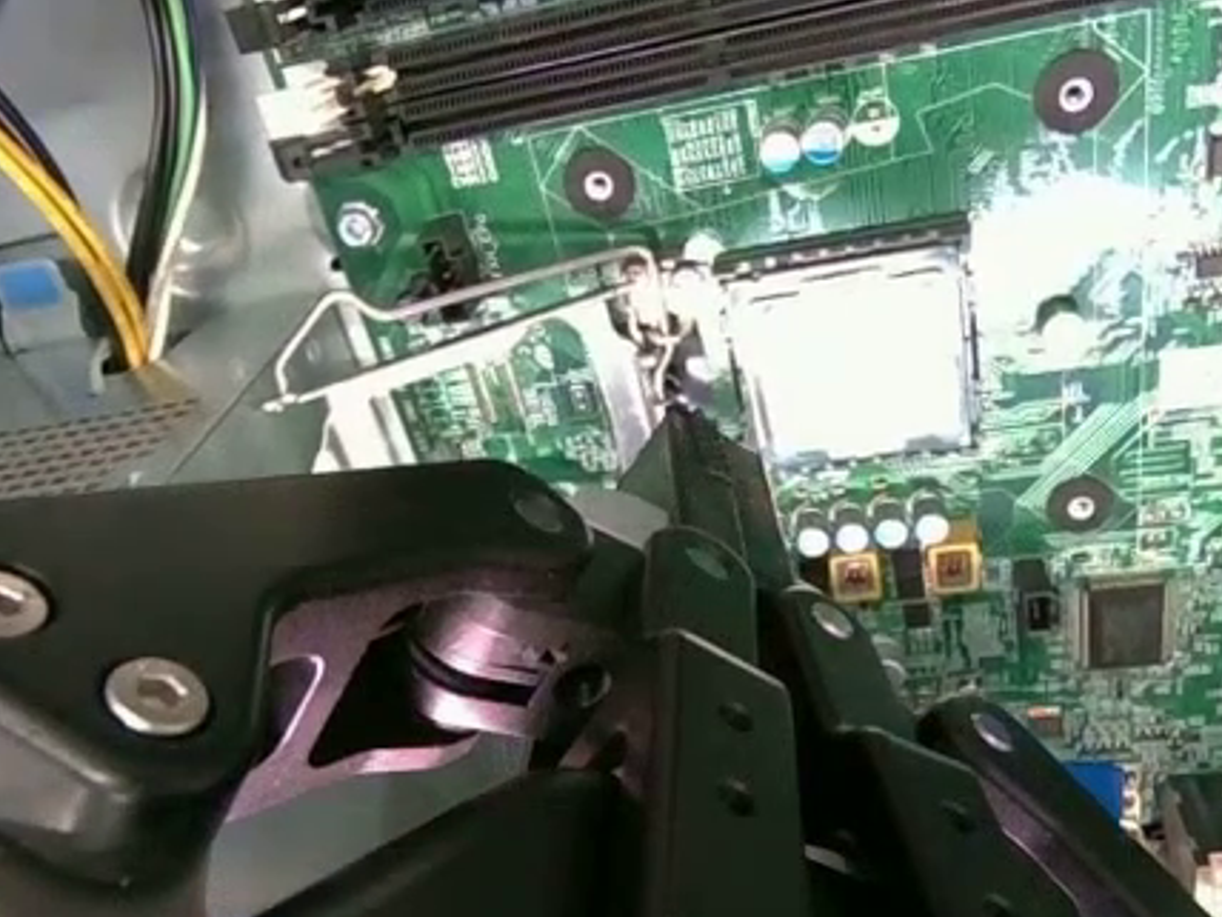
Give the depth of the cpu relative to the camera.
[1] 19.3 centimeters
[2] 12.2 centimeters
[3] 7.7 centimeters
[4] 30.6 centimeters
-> [1] 19.3 centimeters
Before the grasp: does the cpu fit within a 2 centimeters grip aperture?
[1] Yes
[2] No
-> [2] No
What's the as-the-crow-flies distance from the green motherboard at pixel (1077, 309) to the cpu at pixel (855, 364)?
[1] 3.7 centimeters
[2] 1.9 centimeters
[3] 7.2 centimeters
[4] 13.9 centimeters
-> [1] 3.7 centimeters
